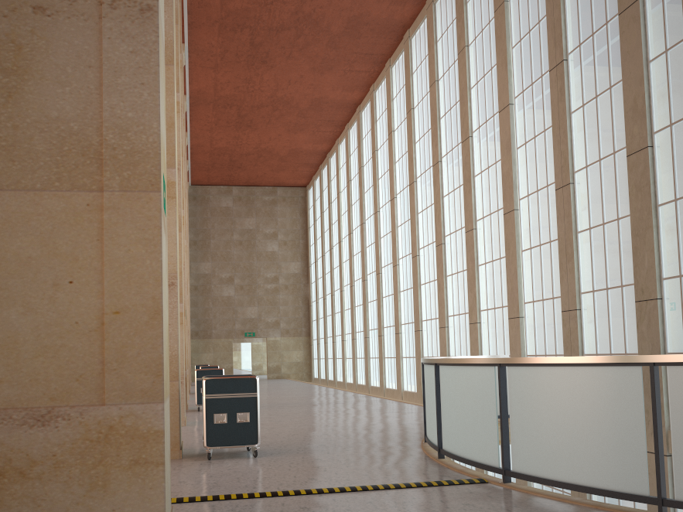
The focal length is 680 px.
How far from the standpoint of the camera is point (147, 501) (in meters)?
6.30

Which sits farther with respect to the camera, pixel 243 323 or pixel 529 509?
pixel 243 323

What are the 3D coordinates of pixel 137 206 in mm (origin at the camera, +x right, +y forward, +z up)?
(-1999, 6704, 479)

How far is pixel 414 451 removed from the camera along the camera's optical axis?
1288cm

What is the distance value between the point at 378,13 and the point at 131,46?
27.0 m

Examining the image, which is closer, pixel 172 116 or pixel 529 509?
pixel 529 509

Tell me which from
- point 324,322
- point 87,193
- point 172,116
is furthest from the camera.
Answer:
point 324,322

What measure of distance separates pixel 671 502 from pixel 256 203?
56.3 m

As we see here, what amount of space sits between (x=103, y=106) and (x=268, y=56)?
100 feet

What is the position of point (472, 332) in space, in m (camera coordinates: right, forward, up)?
(4.91, 25.75, -2.90)

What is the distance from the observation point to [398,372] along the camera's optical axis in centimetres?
3481

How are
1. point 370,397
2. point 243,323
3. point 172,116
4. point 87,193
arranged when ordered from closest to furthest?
point 87,193 < point 172,116 < point 370,397 < point 243,323

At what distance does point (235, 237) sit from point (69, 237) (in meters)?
55.0

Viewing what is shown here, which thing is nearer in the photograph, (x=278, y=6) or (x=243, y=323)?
(x=278, y=6)

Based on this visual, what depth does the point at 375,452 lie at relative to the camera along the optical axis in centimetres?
1291

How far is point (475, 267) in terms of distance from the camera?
2558cm

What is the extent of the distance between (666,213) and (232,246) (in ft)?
159

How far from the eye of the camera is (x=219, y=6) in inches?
1217

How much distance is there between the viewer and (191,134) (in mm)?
47600

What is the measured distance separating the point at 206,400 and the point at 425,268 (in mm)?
20098

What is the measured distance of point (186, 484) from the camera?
9963 mm

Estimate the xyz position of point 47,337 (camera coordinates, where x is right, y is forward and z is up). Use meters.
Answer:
(-2.79, 6.37, -0.77)

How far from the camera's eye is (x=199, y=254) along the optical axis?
198 ft
